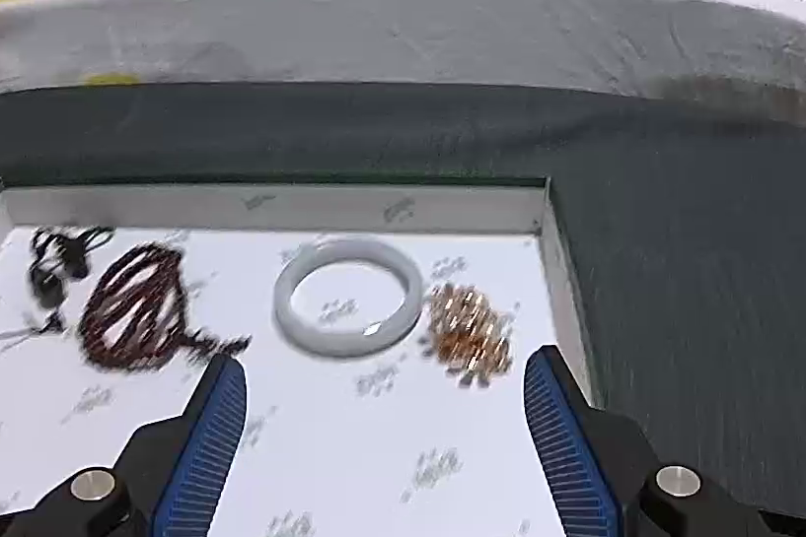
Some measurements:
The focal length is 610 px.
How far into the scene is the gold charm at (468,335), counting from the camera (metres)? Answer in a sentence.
Relative to the camera, the gold charm at (468,335) sits at a depth of 0.251 m.
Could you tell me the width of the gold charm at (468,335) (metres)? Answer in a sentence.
The gold charm at (468,335) is approximately 0.035 m in width.
